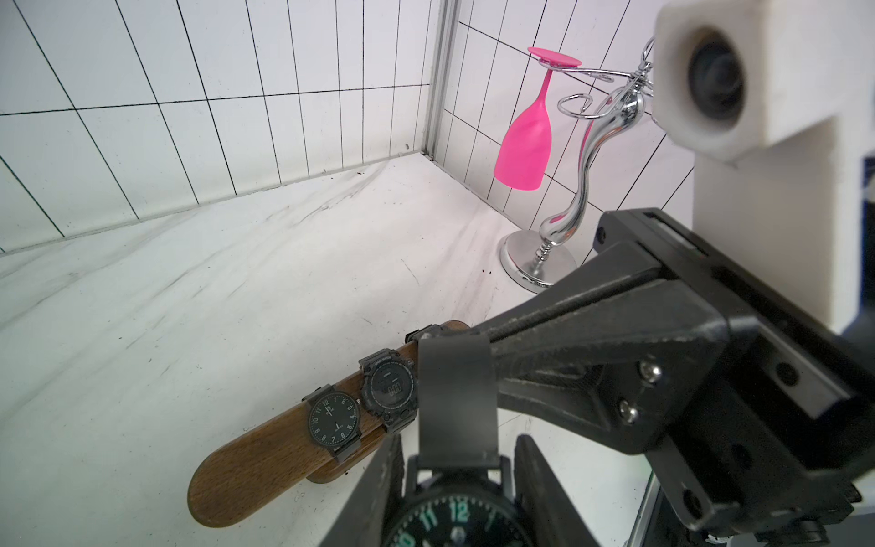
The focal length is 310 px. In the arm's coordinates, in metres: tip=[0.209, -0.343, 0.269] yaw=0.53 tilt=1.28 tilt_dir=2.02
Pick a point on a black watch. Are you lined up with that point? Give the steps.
Black watch: pixel (454, 516)
Where the gripper would land, going straight down: (449, 447)
Offset right in the picture ≈ -0.004 m
Offset up in the picture ≈ -0.019 m
Picture right, in the arm's axes = (cos(yaw), sin(yaw)) = (cos(0.53), sin(0.53)) = (0.863, 0.506)
Picture up, in the arm's axes = (-sin(yaw), cos(yaw)) = (-0.506, 0.863)
Move = offset right × picture right + offset up × picture up = -0.004 × (0.863, 0.506) + (-0.019) × (-0.506, 0.863) = (0.006, -0.018) m
New position = tip + move = (0.209, -0.343) + (0.006, -0.018) = (0.215, -0.361) m
Length of the move = √(0.006² + (-0.018)²) = 0.019 m
Lined up (within 0.02 m)? 0.019 < 0.02, so yes
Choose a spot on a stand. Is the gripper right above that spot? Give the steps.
Stand: pixel (256, 463)
Where the gripper would land, going straight down: (449, 447)
Offset right in the picture ≈ -0.100 m
Offset up in the picture ≈ 0.037 m (measured parallel to the ground, though from here the point appears below the landing spot)
Picture right, in the arm's axes = (cos(yaw), sin(yaw)) = (cos(0.53), sin(0.53)) = (0.863, 0.506)
Picture up, in the arm's axes = (-sin(yaw), cos(yaw)) = (-0.506, 0.863)
Move = offset right × picture right + offset up × picture up = -0.100 × (0.863, 0.506) + 0.037 × (-0.506, 0.863) = (-0.105, -0.019) m
New position = tip + move = (0.209, -0.343) + (-0.105, -0.019) = (0.104, -0.362) m
Length of the move = √((-0.105)² + (-0.019)²) = 0.107 m
Lined up (within 0.02 m)? 0.107 ≥ 0.02, so no
